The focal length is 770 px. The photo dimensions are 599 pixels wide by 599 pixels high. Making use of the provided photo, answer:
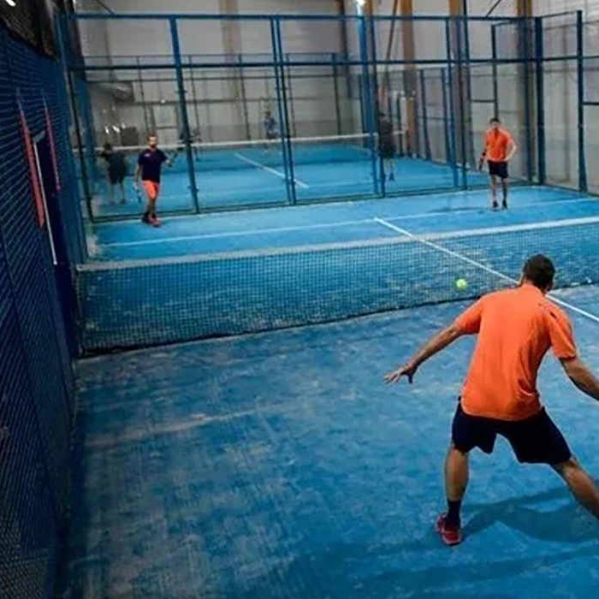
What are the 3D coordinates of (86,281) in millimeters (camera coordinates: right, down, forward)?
(-3086, -268, 11145)

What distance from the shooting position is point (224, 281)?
10683mm

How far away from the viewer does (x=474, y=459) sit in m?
5.42

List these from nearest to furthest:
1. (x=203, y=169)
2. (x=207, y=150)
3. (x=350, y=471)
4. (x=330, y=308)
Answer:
(x=350, y=471), (x=330, y=308), (x=203, y=169), (x=207, y=150)

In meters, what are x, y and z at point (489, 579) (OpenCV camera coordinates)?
(1.01, 1.50, 4.11)

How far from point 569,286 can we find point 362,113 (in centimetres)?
1821

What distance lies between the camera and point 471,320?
4.20m

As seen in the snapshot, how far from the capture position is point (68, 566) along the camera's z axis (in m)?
4.54

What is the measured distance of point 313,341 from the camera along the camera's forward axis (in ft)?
27.1

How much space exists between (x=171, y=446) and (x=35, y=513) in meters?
2.03

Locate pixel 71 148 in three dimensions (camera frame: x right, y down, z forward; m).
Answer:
(-4.43, -2.93, 14.88)

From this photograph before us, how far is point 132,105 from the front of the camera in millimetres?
29765

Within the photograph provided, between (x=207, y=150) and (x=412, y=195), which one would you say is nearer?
(x=412, y=195)

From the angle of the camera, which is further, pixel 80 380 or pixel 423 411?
pixel 80 380

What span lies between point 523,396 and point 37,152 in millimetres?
5571

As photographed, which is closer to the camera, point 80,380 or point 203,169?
point 80,380

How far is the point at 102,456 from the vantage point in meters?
5.90

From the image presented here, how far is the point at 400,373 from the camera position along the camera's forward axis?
4.50 metres

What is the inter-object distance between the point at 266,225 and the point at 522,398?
462 inches

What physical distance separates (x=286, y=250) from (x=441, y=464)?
4238mm

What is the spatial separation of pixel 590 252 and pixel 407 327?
4349 mm

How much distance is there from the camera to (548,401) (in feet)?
20.6

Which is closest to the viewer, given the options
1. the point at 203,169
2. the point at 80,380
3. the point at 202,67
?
the point at 80,380
